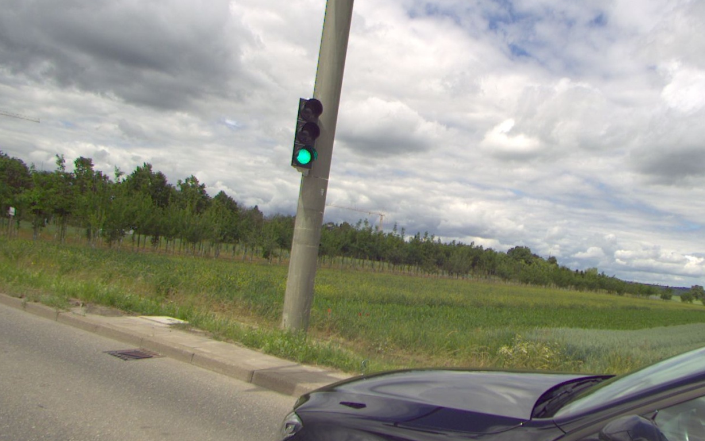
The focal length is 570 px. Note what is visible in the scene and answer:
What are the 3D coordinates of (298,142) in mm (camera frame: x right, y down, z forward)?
(-651, -938, 7382)

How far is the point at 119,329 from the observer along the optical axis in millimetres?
7854

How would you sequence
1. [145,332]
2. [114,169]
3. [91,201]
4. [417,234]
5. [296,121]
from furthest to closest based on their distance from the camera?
[417,234] → [114,169] → [91,201] → [145,332] → [296,121]

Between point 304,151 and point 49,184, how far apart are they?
40.6 meters

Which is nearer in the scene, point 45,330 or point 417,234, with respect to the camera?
point 45,330

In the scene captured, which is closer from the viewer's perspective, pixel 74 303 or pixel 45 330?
pixel 45 330

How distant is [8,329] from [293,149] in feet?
14.0

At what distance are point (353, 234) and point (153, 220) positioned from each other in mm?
28320

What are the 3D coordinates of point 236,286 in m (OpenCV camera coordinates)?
(-4.15, 2.32, 21.37)

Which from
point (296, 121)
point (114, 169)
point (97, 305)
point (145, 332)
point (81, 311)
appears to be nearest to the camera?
point (296, 121)

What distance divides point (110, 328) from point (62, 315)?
115 cm

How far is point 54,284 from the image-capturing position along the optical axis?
1090 cm

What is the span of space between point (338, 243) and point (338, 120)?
55.2m

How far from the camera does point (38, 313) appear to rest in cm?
897

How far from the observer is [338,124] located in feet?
25.8

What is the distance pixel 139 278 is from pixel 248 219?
4055 cm

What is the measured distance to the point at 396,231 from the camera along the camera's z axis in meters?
75.8

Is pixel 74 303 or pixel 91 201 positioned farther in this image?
pixel 91 201

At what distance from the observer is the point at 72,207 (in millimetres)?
44288

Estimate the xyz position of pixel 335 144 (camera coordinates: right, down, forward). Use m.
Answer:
(-0.21, -0.99, 7.90)

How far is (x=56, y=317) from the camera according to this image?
28.5 ft

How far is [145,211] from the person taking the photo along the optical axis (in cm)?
4491

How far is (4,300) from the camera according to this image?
9.71 meters
